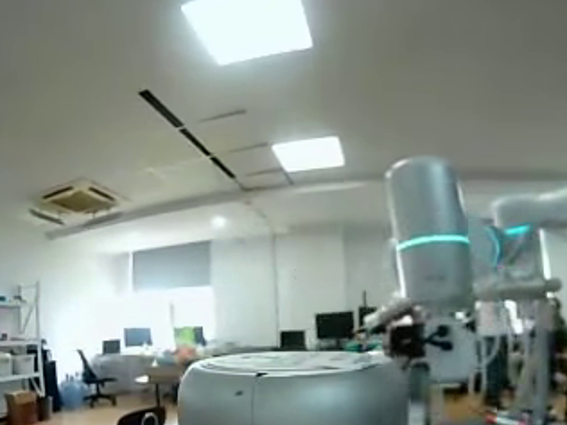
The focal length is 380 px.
| depth to pixel (0, 140) | 252 cm. |
| 3D distance between pixel (0, 140) and pixel (298, 187) | 309 cm. |
| distance from camera to pixel (295, 259) | 515 cm. |
| pixel (298, 187) depth beyond pixel (422, 268) | 384 cm. |
| depth to pixel (201, 208) | 461 cm. |
| range pixel (422, 268) to pixel (295, 259) | 476 cm. |
| pixel (277, 115) → pixel (564, 94) length | 230 cm. |
